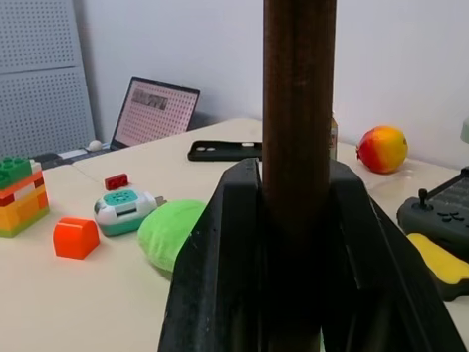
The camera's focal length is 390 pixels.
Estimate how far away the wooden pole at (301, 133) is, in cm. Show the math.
Actual size: about 1.2 cm
Edge pixels: (263, 132), (329, 134)
Apparent size = sqrt((329 - 263)^2 + (134 - 132)^2) = 66 px
Depth = focal length * actual size / apparent size = 390 * 1.2 / 66 = 7.1 cm
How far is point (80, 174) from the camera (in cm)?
62.5
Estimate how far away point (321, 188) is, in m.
0.070
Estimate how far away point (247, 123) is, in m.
0.858
